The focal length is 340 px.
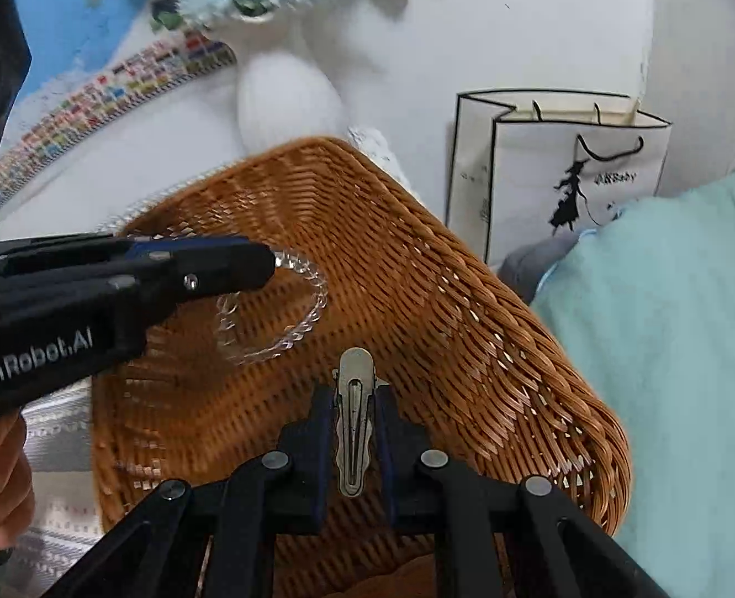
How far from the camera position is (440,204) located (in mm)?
471

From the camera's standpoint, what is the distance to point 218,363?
180mm

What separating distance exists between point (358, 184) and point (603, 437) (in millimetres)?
183

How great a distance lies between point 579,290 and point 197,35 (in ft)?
1.266

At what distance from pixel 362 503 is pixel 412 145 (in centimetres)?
38.8

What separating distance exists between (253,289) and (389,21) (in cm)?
32.3

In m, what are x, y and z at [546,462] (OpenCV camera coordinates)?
(0.069, 0.062, 0.106)

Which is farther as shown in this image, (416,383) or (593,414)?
(416,383)

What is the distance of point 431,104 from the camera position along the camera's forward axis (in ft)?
1.151

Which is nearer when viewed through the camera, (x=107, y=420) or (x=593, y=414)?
(x=593, y=414)

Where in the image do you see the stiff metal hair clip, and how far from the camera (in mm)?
(353, 427), 117 mm

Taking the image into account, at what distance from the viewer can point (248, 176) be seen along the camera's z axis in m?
0.225

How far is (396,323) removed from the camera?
0.586ft

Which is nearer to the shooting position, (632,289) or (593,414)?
(593,414)

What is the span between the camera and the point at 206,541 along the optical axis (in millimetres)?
61

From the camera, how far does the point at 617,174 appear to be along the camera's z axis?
1.122 ft

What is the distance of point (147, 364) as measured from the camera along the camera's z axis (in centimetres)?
16.2

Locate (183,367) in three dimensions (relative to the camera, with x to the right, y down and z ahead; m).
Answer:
(-0.109, 0.041, 0.178)
